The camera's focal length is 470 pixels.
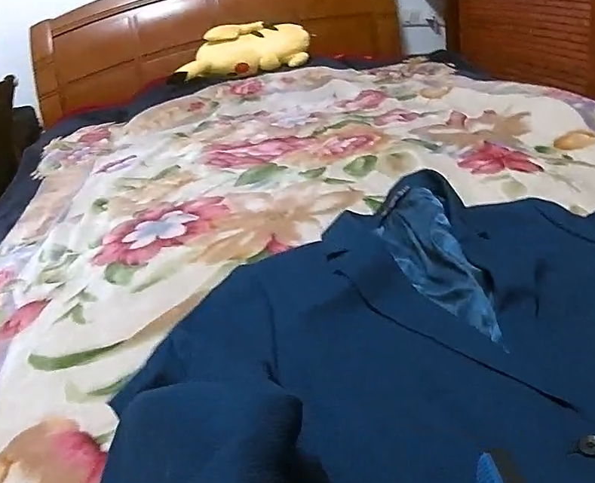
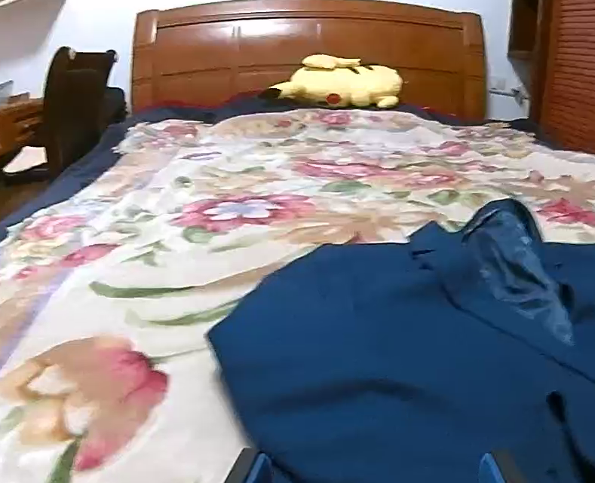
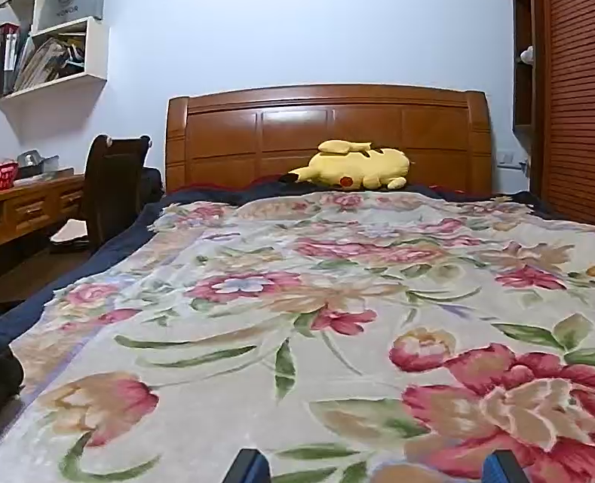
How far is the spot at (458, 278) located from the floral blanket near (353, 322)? About 10.6 inches.
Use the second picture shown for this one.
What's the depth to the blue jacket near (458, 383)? The depth is 10.2 inches.
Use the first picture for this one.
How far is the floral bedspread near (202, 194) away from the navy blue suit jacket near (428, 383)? It's about 21.3 inches.
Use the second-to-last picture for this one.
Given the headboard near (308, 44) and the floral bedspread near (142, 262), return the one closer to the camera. The floral bedspread is nearer.
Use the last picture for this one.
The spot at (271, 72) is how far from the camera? Looks like 80.7 inches.
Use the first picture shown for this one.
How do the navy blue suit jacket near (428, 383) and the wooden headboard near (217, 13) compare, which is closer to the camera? The navy blue suit jacket is nearer.
